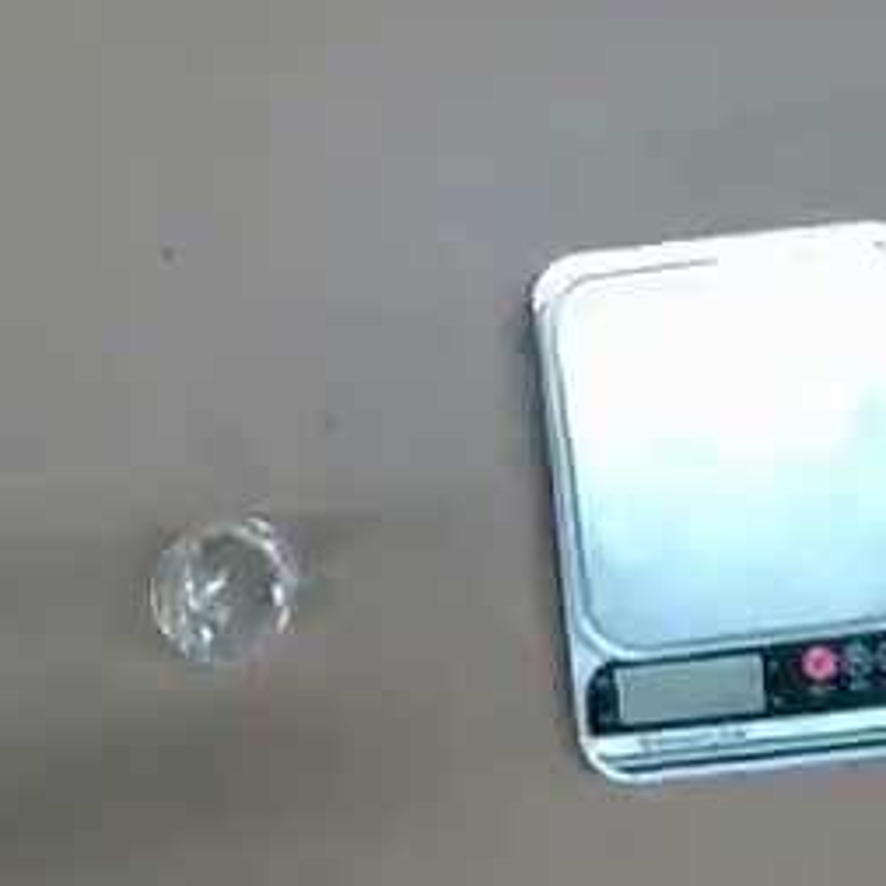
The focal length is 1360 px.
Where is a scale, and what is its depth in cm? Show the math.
Position in the image: (744, 386)
Edge pixels: (727, 239), (777, 766)
Size in the image = √((777 − 727)² + (766 − 239)²) = 529 px
Real size ≈ 20.2 cm
Distance from the camera = focal length × real size / size in the image = 1360 × 20.2 / 529 = 51.9 cm
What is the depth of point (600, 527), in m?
0.500
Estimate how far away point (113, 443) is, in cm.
53.3
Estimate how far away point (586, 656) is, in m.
0.518
